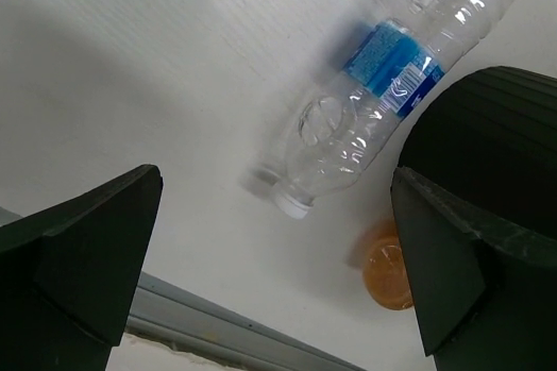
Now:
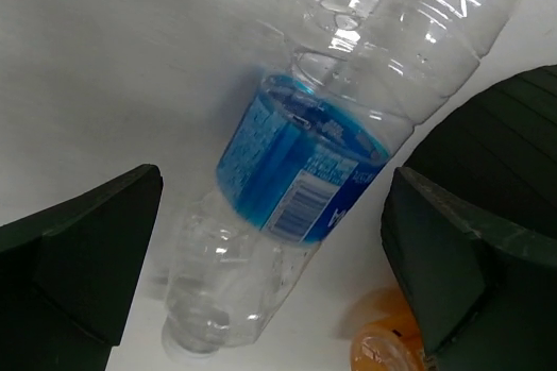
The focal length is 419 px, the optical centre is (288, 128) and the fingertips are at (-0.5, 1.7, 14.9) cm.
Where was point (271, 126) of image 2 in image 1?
[395, 38]
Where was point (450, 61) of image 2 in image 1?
[478, 24]
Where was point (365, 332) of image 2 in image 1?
[379, 245]
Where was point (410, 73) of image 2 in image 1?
[451, 35]
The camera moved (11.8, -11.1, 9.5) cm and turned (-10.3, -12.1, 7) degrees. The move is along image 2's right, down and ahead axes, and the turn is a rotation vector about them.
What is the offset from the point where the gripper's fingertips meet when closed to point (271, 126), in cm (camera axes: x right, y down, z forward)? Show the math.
Same point in image 1: (395, 38)
Lens distortion: small
Without the rotation = (395, 38) rotated by (10.3, 12.1, -7) degrees = (488, -77)
Disparity in x = 488 − 271 = 217 px
Pixels from centre = 488 − 288 = 200 px
Depth = (focal length × move right − pixels from centre × move ahead) / disparity = (419 × 11.8 − 200 × 9.5) / 217 = (4944.2 − 1900) / 217 = 3044.2 / 217 = 14.0 cm
Right of the camera = (x − centre x) × depth / focal length = (271 − 288) × 14.0 / 419 = -0.6 cm
Down from the camera = (y − centre y) × depth / focal length = (126 − 128) × 14.0 / 419 = -0.1 cm
From the fingertips = (right, down, depth) − fingertips = (-0.6, -0.1, 14.0) − (-0.5, 1.7, 14.9) = (-0.1, -1.8, -0.9) cm
Would closing now pinch that exact spot? no
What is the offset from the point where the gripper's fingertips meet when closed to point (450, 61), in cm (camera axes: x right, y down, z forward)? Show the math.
Same point in image 1: (478, 24)
Lens distortion: small
Without the rotation = (478, 24) rotated by (10.3, 12.1, -7) degrees = (595, -116)
Disparity in y = -116 − 61 = -177 px
Pixels from centre = -116 − 128 = -244 px
Depth = (focal length × move down − pixels from centre × move ahead) / disparity = (419 × (-11.1) − (-244) × 9.5) / (-177) = (-4650.9 − (-2318)) / (-177) = -2332.9 / (-177) = 13.2 cm
Right of the camera = (x − centre x) × depth / focal length = (450 − 288) × 13.2 / 419 = 5.1 cm
Down from the camera = (y − centre y) × depth / focal length = (61 − 128) × 13.2 / 419 = -2.1 cm
From the fingertips = (right, down, depth) − fingertips = (5.1, -2.1, 13.2) − (-0.5, 1.7, 14.9) = (5.6, -3.8, -1.7) cm
Would closing now pinch that exact spot? no
